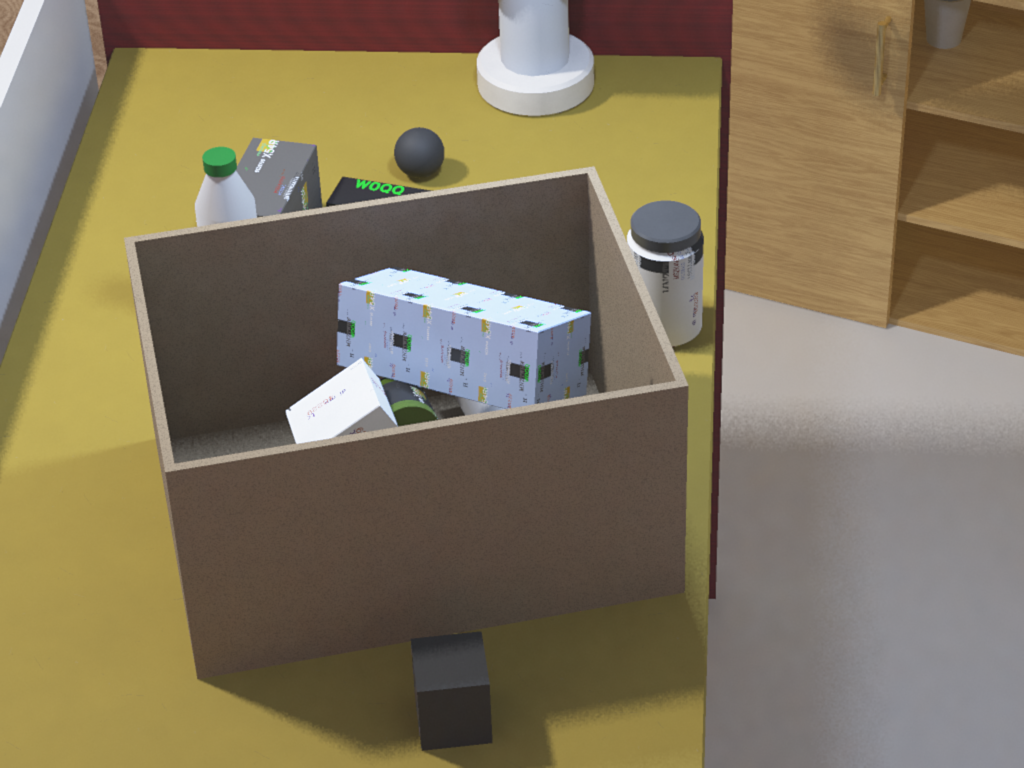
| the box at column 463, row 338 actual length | 0.2 m |
